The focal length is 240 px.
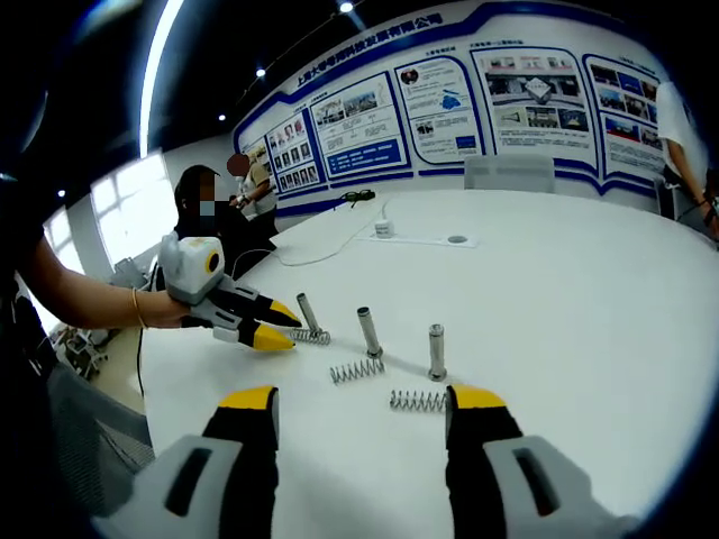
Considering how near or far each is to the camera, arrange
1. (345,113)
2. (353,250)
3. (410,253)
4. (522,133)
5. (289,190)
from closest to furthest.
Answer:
(410,253), (353,250), (522,133), (345,113), (289,190)

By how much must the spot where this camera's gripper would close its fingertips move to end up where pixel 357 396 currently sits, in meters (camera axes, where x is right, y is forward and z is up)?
(-0.010, 0.068, -0.046)

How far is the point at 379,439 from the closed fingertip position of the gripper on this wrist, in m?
0.069

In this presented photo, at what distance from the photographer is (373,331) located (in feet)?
0.727

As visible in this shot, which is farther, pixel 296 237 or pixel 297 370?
pixel 296 237

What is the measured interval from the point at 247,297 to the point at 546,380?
1.137ft

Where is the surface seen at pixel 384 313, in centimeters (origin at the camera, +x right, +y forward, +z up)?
(2.6, 29.6, -4.6)

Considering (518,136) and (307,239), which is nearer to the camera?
(307,239)

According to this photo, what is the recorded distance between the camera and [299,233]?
2.642 feet

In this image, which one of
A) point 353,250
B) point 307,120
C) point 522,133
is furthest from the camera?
point 307,120

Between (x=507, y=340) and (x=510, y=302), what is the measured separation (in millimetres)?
68

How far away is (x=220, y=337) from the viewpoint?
0.229 metres

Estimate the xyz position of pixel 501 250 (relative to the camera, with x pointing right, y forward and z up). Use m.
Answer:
(0.245, 0.369, 0.048)

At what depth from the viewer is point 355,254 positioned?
49.9 centimetres

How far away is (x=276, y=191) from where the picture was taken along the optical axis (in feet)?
12.037

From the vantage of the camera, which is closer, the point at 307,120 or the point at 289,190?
the point at 307,120

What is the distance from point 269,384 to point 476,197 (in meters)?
0.853

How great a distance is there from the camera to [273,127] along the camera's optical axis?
290.3cm

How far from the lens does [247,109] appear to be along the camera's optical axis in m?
2.988

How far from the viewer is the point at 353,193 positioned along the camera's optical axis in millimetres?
1096

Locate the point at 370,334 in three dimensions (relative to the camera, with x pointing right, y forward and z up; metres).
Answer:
(0.006, 0.221, -0.054)

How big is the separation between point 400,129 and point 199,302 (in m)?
2.365

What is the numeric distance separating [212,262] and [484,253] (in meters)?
0.411

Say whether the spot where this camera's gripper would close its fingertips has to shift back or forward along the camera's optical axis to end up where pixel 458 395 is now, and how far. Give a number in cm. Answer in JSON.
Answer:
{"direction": "back", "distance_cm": 4.3}

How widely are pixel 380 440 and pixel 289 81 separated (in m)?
3.682

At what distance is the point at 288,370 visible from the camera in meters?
0.239

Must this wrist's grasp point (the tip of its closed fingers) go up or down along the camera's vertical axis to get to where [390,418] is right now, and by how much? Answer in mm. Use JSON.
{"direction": "down", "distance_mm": 53}
